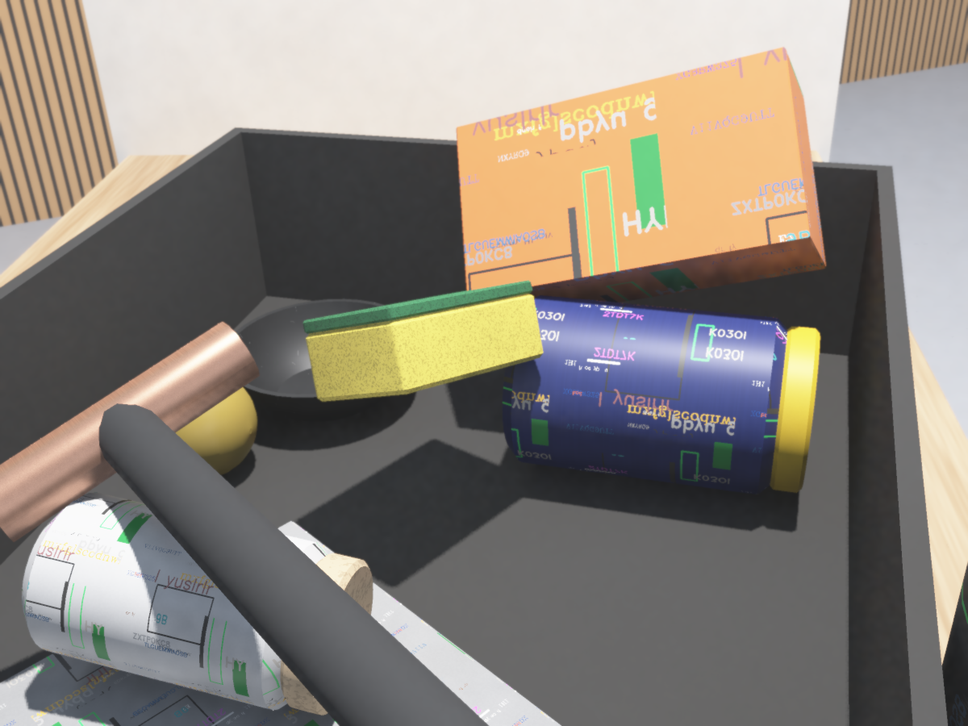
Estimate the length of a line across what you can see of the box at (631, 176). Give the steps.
True size ≈ 10.7 cm
Edges: (617, 88), (652, 296)
Size in pixels = sqrt((652 - 617)^2 + (296 - 88)^2) = 211 px
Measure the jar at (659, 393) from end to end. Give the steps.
True size ≈ 14.2 cm
Edges: (504, 376), (812, 411)
Size in pixels = sqrt((812 - 504)^2 + (411 - 376)^2) = 310 px
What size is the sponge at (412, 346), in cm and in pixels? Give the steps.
True size ≈ 10.5 cm
Edges: (310, 365), (537, 323)
Size in pixels = sqrt((537 - 310)^2 + (365 - 323)^2) = 231 px
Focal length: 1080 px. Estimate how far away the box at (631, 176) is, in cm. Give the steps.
Distance from the camera = focal length * true size / size in pixels = 1080 * 10.7 / 211 = 54.8 cm
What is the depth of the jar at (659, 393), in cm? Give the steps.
Distance from the camera = focal length * true size / size in pixels = 1080 * 14.2 / 310 = 49.5 cm
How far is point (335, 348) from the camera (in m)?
0.46
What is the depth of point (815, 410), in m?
0.60
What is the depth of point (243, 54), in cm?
95.8
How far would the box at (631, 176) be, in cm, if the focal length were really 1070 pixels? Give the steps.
Distance from the camera = focal length * true size / size in pixels = 1070 * 10.7 / 211 = 54.3 cm
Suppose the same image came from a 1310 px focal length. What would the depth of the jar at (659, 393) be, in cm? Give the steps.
Distance from the camera = focal length * true size / size in pixels = 1310 * 14.2 / 310 = 60.0 cm
